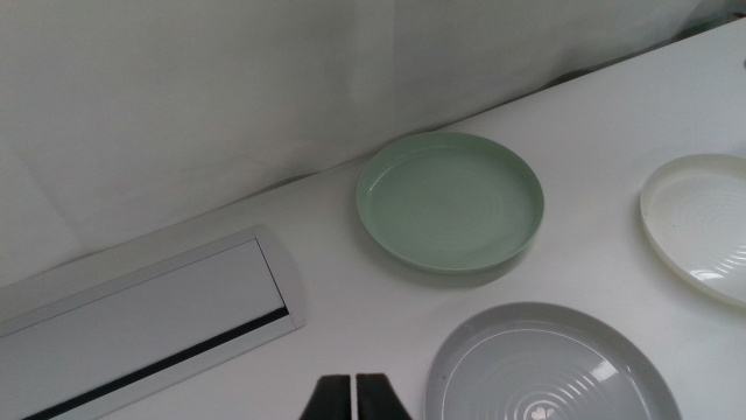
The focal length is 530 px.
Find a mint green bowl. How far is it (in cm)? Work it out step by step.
Location: (451, 197)
Opposite edges: (357, 203), (543, 203)
Size in the image = 543 - 357 = 186 px
Real size ≈ 18.6 cm
Depth = focal length * real size / size in the image = 530 * 18.6 / 186 = 53.0 cm
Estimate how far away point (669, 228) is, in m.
0.488
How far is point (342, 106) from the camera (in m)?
0.515
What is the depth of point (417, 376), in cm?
43.9
